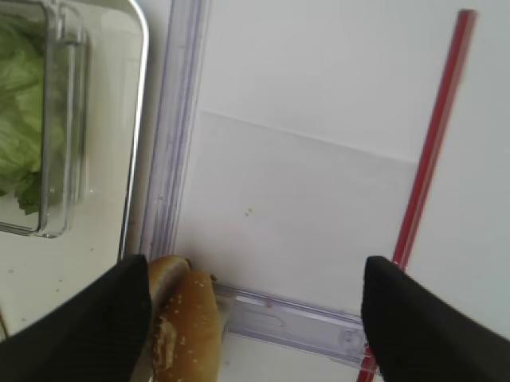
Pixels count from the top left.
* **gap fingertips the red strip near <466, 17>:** 22 centimetres
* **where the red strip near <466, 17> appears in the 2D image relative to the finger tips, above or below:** above
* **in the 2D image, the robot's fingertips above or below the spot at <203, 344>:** above
